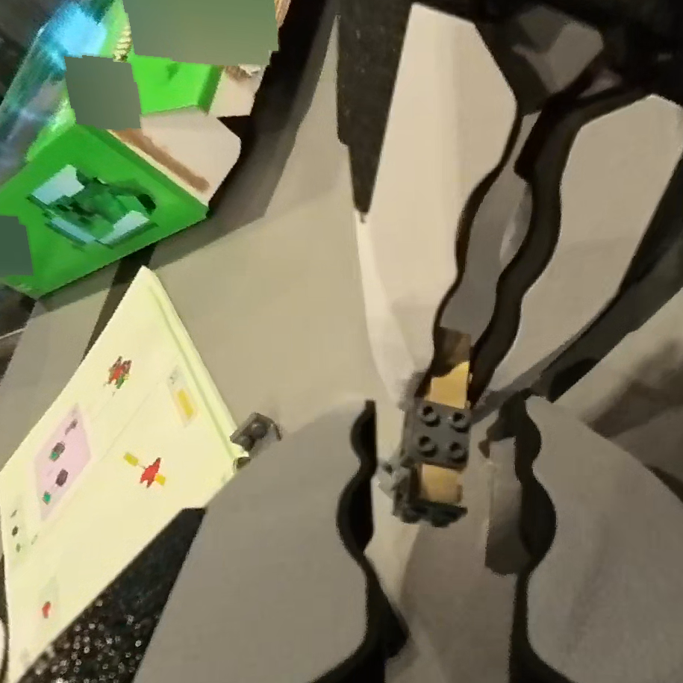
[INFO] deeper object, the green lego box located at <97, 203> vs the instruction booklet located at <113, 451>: The green lego box
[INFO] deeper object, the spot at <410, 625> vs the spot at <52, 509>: The spot at <52, 509>
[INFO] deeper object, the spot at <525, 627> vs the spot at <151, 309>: The spot at <151, 309>
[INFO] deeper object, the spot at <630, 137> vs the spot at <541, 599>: The spot at <630, 137>
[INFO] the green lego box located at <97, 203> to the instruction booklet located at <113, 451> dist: 0.151 m
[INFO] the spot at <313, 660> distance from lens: 0.066 m
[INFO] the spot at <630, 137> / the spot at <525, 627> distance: 0.111 m
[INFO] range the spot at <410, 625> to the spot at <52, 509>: 0.264 m
